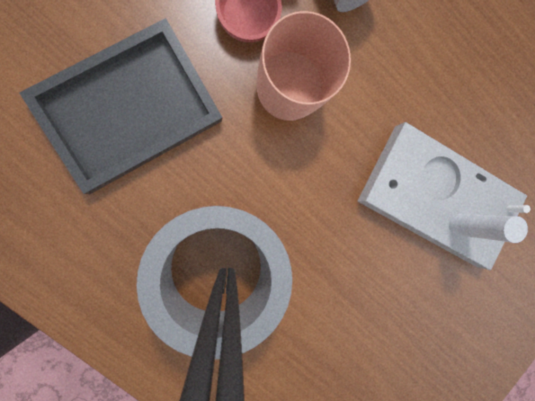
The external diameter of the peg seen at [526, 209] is 0.6cm.
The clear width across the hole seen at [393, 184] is 0.8cm.
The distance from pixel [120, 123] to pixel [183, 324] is 16.2cm.
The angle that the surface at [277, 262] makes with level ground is 0 degrees.
